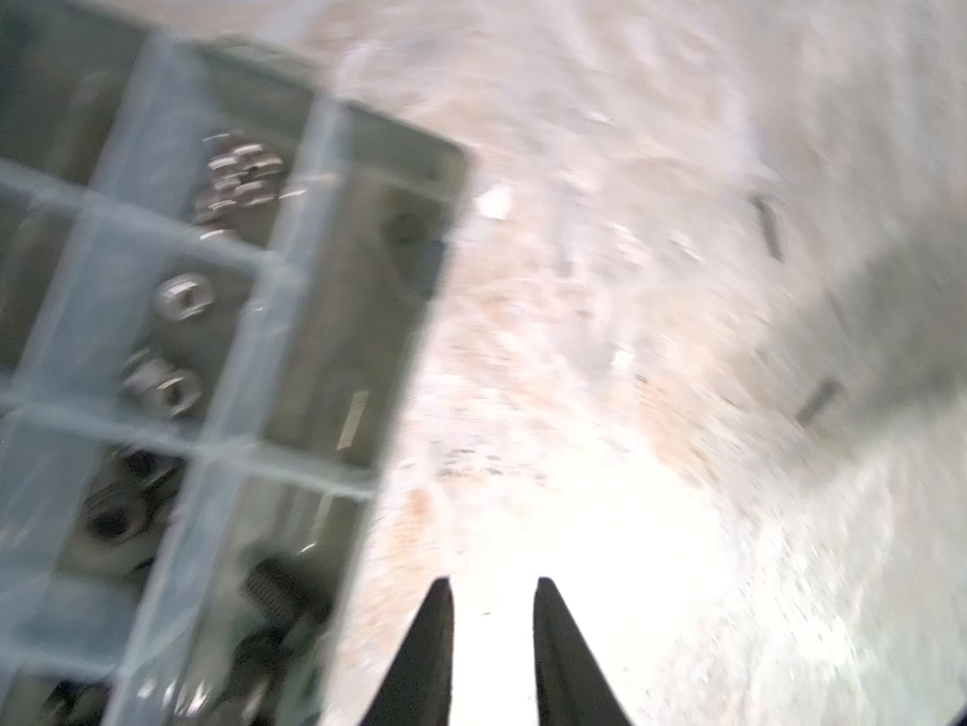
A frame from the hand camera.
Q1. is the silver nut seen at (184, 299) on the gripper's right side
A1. no

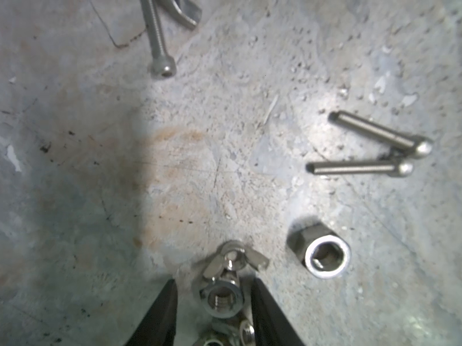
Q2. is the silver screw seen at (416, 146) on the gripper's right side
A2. yes

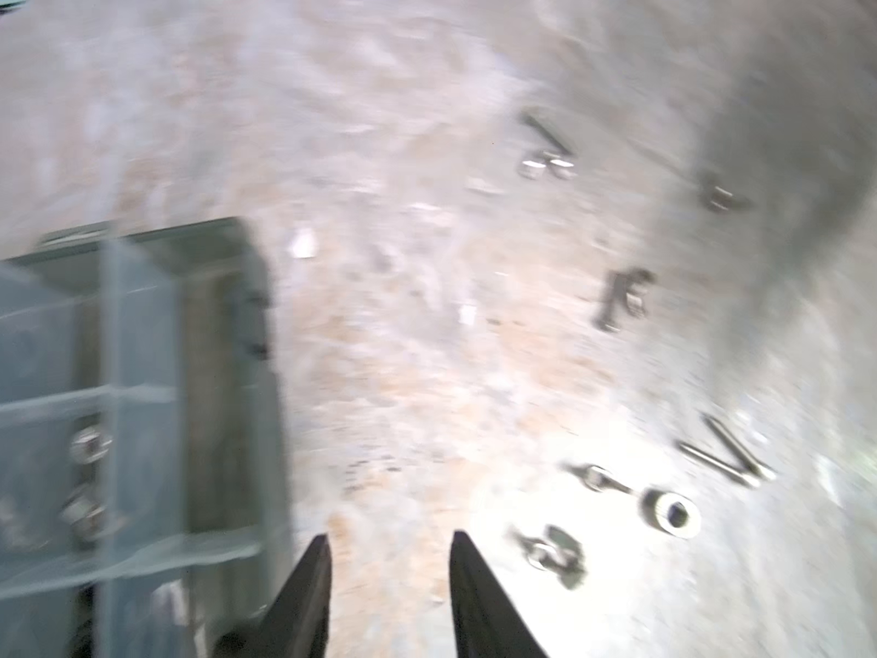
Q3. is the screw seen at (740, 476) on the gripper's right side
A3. yes

